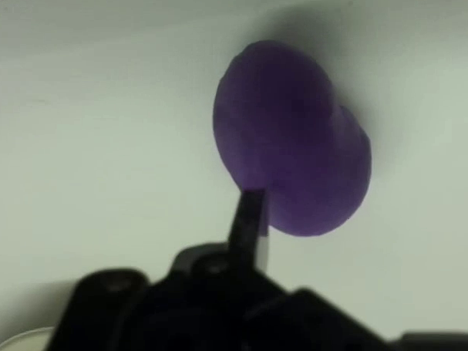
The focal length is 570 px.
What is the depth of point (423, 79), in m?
0.271
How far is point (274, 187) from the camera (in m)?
0.228
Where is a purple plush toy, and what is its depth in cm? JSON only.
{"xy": [291, 141], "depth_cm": 22.3}
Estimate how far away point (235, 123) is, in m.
0.228
